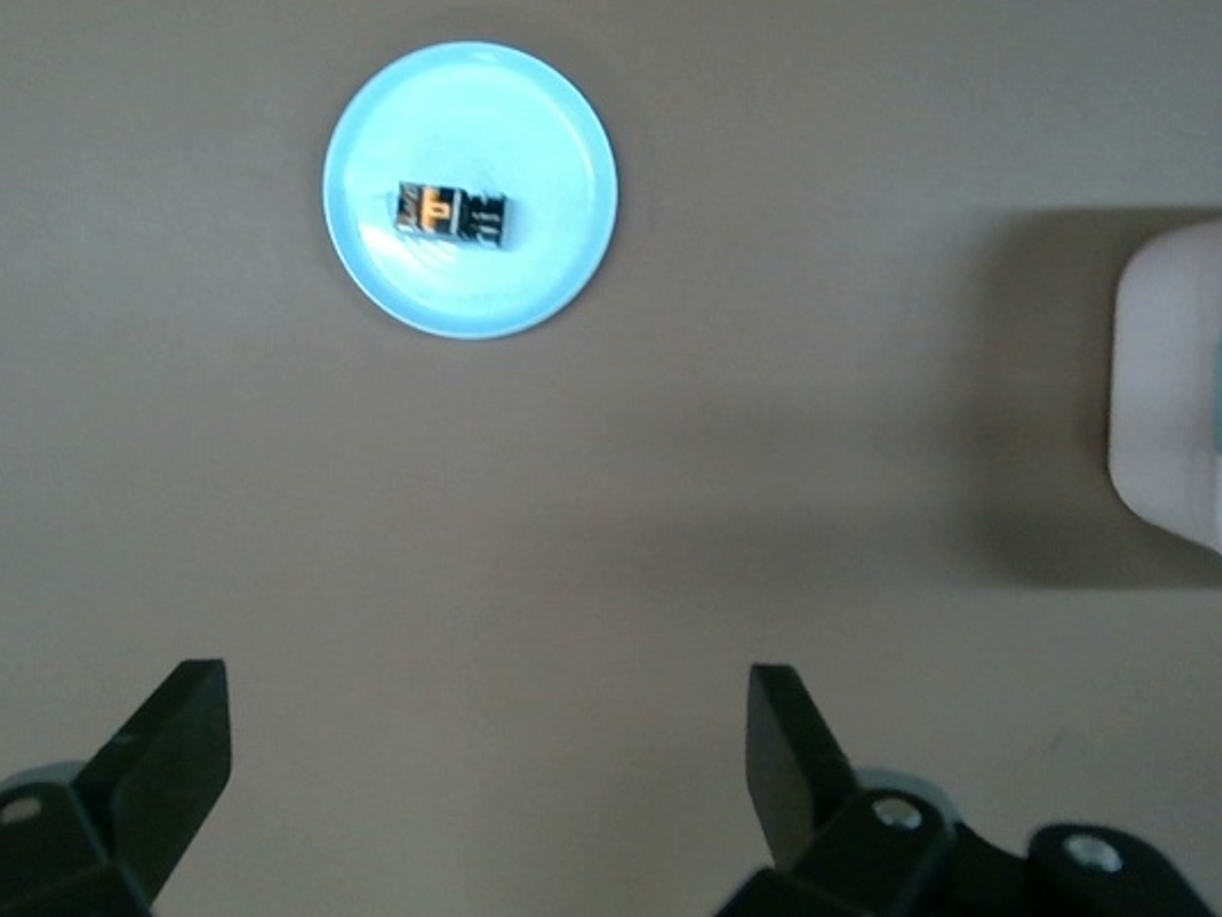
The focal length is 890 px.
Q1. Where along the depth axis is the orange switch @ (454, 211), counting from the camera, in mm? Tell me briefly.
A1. The orange switch @ (454, 211) has a depth from the camera of 543 millimeters.

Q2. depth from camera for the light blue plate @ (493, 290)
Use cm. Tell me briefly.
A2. The z-distance from the camera to the light blue plate @ (493, 290) is 58.2 centimeters.

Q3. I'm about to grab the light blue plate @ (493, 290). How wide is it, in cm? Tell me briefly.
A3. The light blue plate @ (493, 290) is roughly 19.0 centimeters across.

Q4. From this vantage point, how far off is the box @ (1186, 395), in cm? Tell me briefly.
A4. Looking through the camera, the box @ (1186, 395) is about 49.8 centimeters away.

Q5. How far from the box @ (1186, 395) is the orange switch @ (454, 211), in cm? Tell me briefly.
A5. Measured in 3D, the distance from the orange switch @ (454, 211) to the box @ (1186, 395) is 43.7 centimeters.

